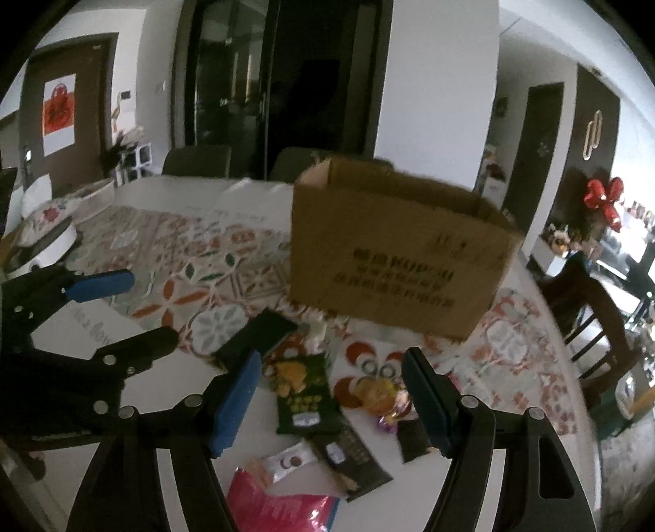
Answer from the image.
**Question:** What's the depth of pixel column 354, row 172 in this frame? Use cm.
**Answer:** 32.9 cm

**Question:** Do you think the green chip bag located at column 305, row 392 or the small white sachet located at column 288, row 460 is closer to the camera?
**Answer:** The small white sachet

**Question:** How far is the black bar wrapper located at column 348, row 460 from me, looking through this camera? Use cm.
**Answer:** 15.9 cm

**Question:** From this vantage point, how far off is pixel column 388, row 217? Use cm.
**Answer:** 21.3 cm

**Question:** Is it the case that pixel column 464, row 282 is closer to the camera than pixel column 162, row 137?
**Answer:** Yep

